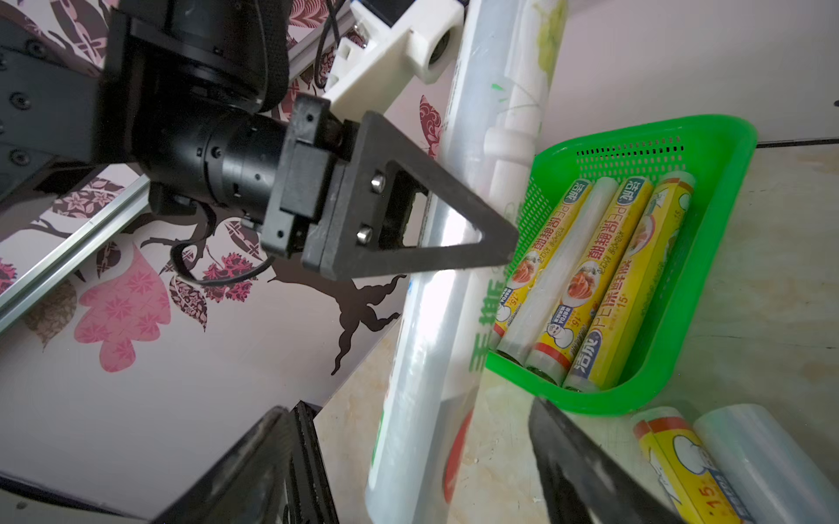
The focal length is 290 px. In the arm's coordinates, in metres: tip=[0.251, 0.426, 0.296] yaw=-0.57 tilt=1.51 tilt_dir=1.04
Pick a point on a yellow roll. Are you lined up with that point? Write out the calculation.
Yellow roll: pixel (680, 467)
Spot straight below the gripper: below the picture
Gap right in the picture ≈ 0.083 m
Gap up in the picture ≈ 0.057 m
Picture right, in the arm's axes = (cos(yaw), sin(yaw)) = (cos(-0.57), sin(-0.57)) = (0.842, -0.540)
Picture up, in the arm's axes = (-sin(yaw), cos(yaw)) = (0.540, 0.842)
Move = gap right * picture right + gap up * picture up = 0.083 * (0.842, -0.540) + 0.057 * (0.540, 0.842) = (0.101, 0.003) m
New position = tip + move = (0.251, 0.426) + (0.101, 0.003) = (0.352, 0.429) m
Length of the move = sqrt(0.101^2 + 0.003^2) = 0.101 m
Lined up (within 0.02 m)? 0.101 >= 0.02, so no
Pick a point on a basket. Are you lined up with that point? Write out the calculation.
Basket: pixel (708, 227)
Spot straight below the gripper: below the picture
Gap right in the picture ≈ 0.209 m
Gap up in the picture ≈ 0.185 m
Picture right, in the arm's axes = (cos(yaw), sin(yaw)) = (cos(-0.57), sin(-0.57)) = (0.842, -0.540)
Picture up, in the arm's axes = (-sin(yaw), cos(yaw)) = (0.540, 0.842)
Move = gap right * picture right + gap up * picture up = 0.209 * (0.842, -0.540) + 0.185 * (0.540, 0.842) = (0.276, 0.043) m
New position = tip + move = (0.251, 0.426) + (0.276, 0.043) = (0.527, 0.469) m
Length of the move = sqrt(0.276^2 + 0.043^2) = 0.279 m
Lined up (within 0.02 m)? 0.279 >= 0.02, so no
